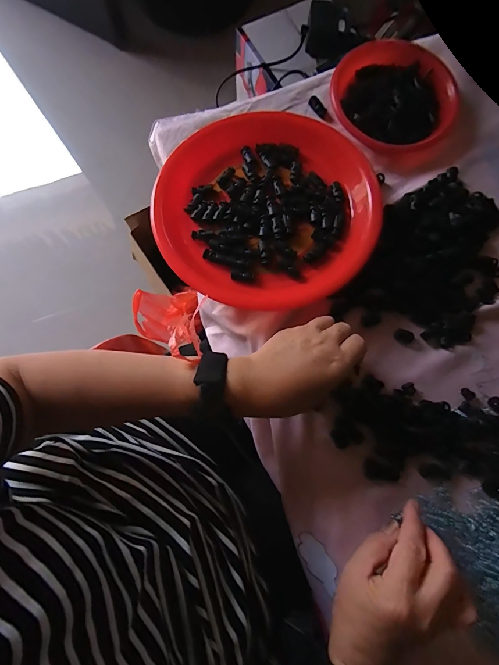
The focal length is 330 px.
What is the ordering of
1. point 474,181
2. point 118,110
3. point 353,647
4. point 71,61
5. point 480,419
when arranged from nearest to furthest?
point 353,647 < point 480,419 < point 474,181 < point 71,61 < point 118,110

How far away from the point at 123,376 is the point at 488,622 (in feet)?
1.424

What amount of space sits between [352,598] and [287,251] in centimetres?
34.4

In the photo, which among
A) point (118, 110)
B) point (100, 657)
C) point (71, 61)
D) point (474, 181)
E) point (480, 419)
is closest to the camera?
point (100, 657)

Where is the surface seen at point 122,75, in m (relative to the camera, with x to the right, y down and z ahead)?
(-0.464, -0.940, 1.193)

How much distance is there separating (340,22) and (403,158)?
361 mm

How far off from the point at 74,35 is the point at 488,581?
1555 mm

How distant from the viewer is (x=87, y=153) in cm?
150.8

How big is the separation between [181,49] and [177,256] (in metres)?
1.194

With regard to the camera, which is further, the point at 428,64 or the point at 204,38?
the point at 204,38

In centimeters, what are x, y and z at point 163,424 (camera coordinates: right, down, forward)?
(-11.0, 11.8, 41.7)

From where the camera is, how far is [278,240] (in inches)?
14.83

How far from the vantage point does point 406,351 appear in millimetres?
385

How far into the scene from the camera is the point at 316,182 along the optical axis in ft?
1.306

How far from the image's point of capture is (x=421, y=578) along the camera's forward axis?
276 millimetres

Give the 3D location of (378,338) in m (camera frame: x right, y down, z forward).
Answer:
(0.153, 0.007, 0.387)

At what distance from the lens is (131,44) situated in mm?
1090

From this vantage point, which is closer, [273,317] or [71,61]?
[273,317]

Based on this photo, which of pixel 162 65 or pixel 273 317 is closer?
pixel 273 317

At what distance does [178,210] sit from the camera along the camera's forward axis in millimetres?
392

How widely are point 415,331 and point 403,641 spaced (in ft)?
0.956

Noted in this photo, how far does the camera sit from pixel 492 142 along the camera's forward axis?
1.421 ft

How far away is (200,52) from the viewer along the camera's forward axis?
1149 mm
